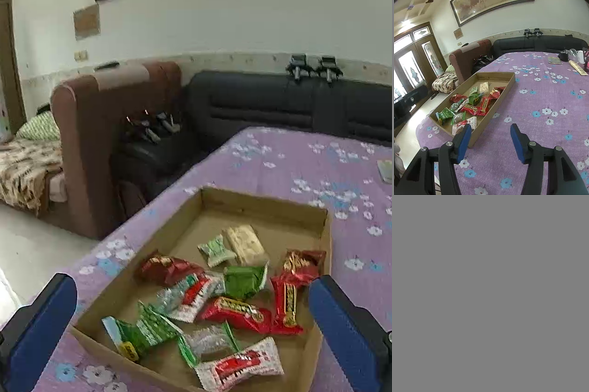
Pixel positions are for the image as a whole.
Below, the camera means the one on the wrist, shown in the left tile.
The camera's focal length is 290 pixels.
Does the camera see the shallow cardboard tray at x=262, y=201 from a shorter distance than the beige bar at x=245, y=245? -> No
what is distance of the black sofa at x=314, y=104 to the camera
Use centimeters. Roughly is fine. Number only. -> 143
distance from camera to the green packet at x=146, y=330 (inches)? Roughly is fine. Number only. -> 9
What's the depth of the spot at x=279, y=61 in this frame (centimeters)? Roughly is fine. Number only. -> 163
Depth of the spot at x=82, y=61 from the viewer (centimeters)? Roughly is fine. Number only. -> 226
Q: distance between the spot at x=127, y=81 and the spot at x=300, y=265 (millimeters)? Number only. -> 1428
